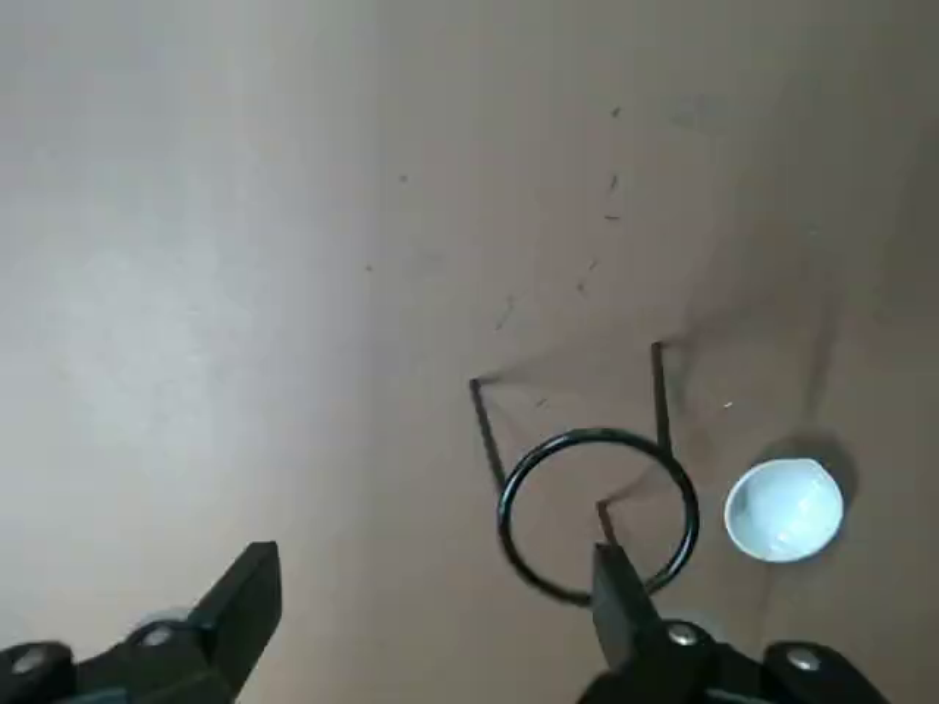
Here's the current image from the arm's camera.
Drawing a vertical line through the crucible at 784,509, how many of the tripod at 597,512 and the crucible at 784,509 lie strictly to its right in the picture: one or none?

None.

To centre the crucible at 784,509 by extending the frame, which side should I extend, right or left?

Right.

